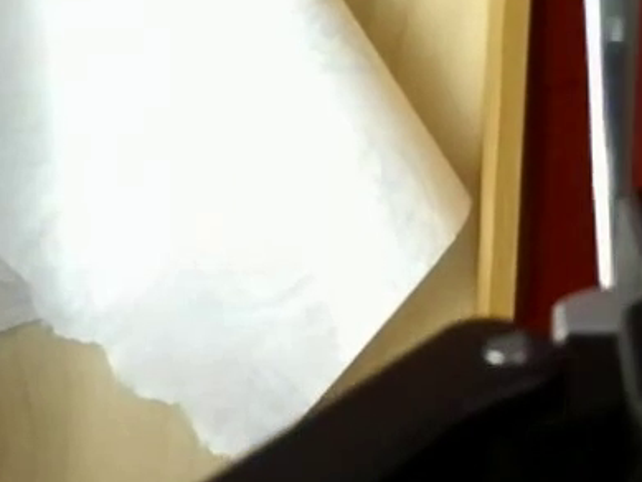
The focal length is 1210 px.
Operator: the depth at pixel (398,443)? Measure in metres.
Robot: 0.106 m
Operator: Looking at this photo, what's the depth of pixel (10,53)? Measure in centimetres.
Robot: 32.0 cm
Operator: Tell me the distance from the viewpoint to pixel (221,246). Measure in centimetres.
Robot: 32.0 cm
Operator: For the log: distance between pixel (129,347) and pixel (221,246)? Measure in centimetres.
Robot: 3.8 cm
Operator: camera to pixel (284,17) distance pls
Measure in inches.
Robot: 11.8 in
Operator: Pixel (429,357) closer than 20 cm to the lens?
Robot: yes
